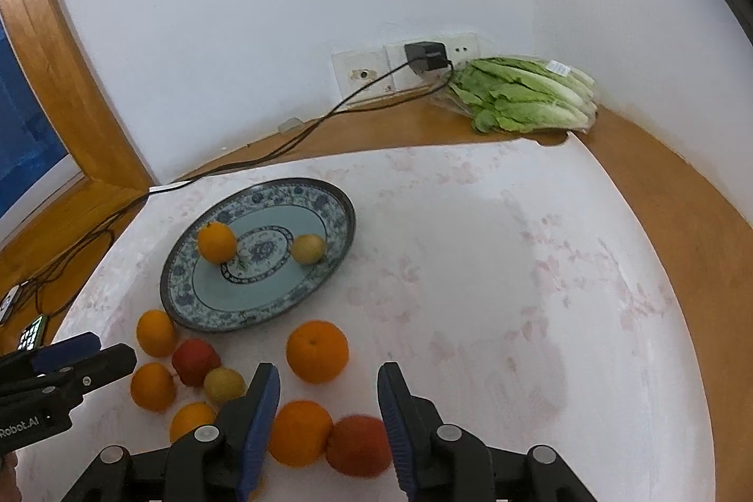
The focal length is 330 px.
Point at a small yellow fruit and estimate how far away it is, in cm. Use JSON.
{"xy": [307, 249], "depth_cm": 23.0}
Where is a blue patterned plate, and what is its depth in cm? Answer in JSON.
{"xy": [243, 292], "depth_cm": 24.4}
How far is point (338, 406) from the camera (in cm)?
17.4
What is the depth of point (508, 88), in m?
0.297
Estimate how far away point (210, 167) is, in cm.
45.0
